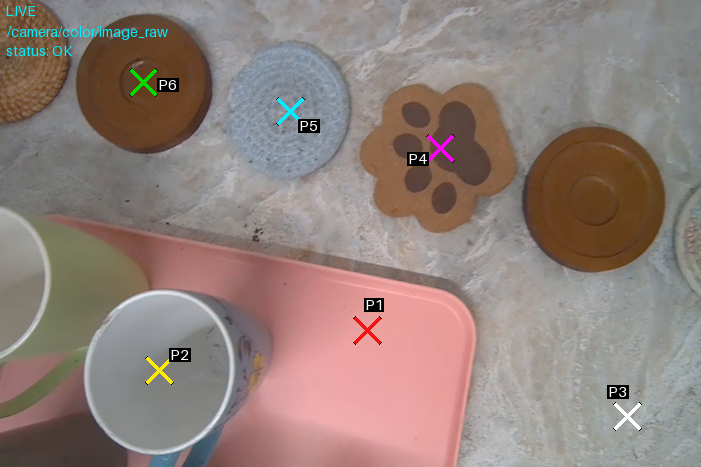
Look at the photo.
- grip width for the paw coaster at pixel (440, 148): 11.4 cm
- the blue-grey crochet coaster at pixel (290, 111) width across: 10.8 cm
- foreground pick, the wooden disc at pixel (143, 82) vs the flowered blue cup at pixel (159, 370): The flowered blue cup
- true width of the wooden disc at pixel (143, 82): 11.5 cm
